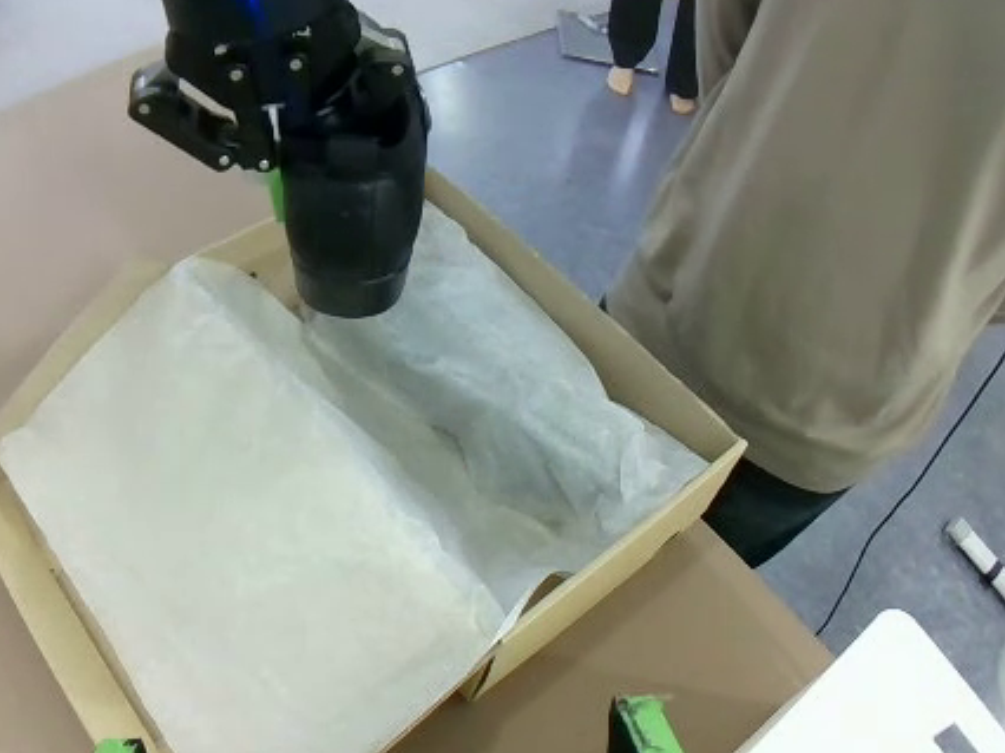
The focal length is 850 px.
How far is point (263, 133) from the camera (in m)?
0.361
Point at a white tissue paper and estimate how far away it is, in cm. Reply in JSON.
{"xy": [300, 518], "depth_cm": 47.5}
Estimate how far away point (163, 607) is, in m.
0.508
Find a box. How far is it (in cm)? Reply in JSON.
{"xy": [635, 378], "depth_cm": 56.2}
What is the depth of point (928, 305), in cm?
46.1
